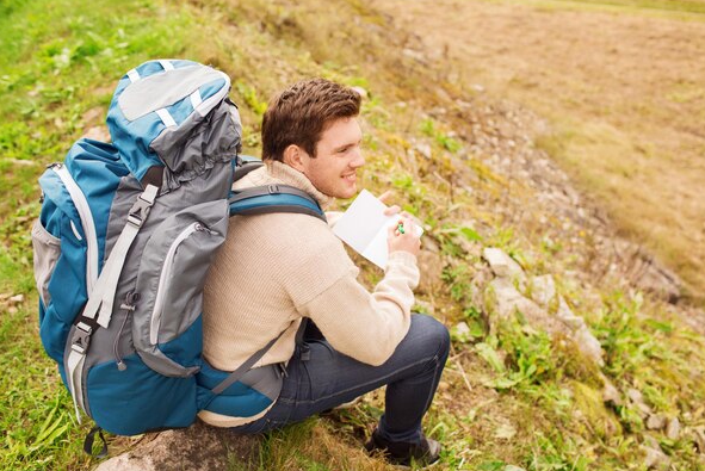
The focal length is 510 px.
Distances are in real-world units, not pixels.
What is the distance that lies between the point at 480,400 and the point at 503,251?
2.00 metres

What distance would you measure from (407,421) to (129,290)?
175cm

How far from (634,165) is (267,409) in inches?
448

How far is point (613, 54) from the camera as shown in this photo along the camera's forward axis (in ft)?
54.4

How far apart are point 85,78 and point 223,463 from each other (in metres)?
5.08

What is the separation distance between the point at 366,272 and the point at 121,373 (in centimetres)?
286

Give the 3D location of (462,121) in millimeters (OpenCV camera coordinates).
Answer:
(2400, -2506, 11295)

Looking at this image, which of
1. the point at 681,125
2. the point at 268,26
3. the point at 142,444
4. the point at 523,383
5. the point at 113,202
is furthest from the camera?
the point at 681,125

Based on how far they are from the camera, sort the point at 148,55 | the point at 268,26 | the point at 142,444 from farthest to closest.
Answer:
1. the point at 268,26
2. the point at 148,55
3. the point at 142,444

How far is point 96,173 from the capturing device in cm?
202

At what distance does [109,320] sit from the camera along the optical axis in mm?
1941

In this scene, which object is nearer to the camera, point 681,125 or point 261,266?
point 261,266

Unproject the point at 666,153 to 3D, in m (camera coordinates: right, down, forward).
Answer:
(7.35, -1.93, 12.14)

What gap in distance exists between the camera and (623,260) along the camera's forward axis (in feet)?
29.0

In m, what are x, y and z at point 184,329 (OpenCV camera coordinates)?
(-0.65, 0.37, 2.00)

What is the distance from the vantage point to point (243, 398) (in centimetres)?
237

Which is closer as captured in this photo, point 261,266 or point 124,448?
point 261,266

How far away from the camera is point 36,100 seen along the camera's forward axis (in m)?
5.71

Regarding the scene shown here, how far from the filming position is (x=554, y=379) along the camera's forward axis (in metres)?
4.54

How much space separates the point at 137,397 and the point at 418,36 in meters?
16.7

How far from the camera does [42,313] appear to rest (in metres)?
2.26

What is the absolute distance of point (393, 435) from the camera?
9.84 feet

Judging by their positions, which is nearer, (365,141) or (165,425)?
(165,425)
